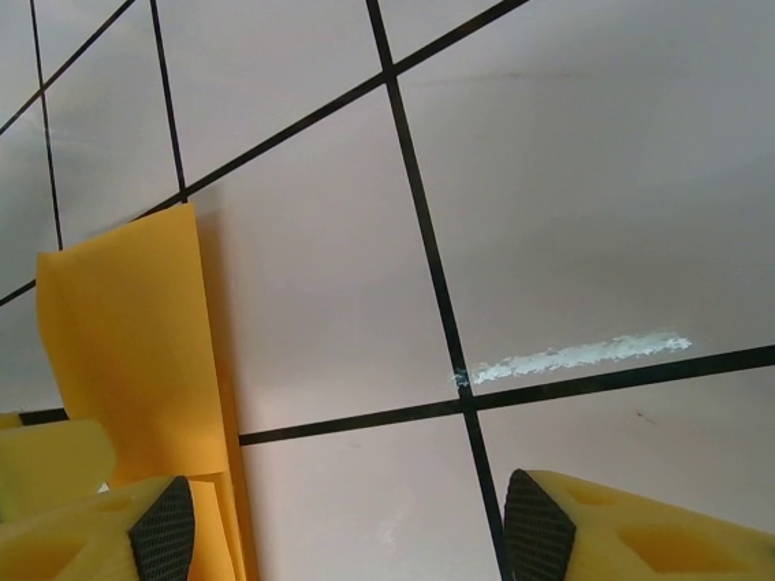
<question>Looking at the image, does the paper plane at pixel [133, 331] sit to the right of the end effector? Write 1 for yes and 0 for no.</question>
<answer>0</answer>
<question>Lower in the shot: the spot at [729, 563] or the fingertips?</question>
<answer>the spot at [729, 563]</answer>
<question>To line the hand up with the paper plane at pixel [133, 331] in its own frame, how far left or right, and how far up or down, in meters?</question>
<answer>left 0.084 meters and down 0.034 meters</answer>
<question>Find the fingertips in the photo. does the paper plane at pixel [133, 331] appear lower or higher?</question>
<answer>higher</answer>
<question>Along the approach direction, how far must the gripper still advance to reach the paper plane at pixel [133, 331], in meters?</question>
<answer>0.119 meters</answer>
